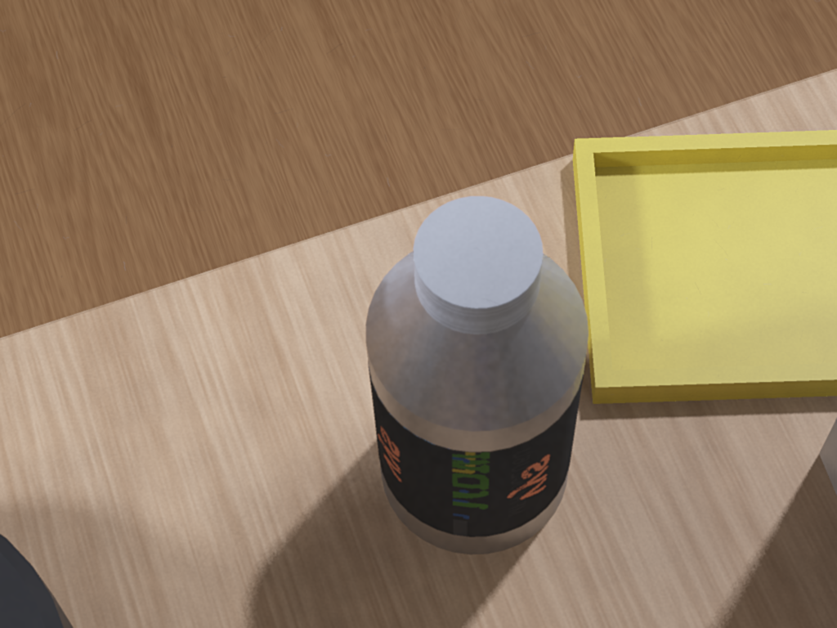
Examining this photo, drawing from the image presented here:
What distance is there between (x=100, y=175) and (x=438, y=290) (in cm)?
113.8

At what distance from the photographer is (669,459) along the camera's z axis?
1.601 feet

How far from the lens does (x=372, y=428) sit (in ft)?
1.625

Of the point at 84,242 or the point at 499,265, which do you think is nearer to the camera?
the point at 499,265

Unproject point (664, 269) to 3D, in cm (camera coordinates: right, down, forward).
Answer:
(7.8, -1.4, 51.5)

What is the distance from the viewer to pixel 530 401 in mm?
395

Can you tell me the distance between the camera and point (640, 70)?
1.505 metres

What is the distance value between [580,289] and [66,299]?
95.8 centimetres

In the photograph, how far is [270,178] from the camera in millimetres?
1458

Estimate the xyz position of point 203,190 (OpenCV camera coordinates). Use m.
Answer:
(-0.193, -0.110, 1.454)

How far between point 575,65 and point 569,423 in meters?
1.119

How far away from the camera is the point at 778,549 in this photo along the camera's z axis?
474mm

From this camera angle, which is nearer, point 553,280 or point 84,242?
point 553,280

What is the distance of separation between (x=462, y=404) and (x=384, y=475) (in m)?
0.082

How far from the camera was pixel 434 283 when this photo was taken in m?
0.372

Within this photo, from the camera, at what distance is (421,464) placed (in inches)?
16.75

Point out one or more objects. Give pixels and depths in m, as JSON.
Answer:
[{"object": "bottle", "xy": [476, 378], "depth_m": 0.389}]

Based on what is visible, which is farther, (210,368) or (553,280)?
(210,368)
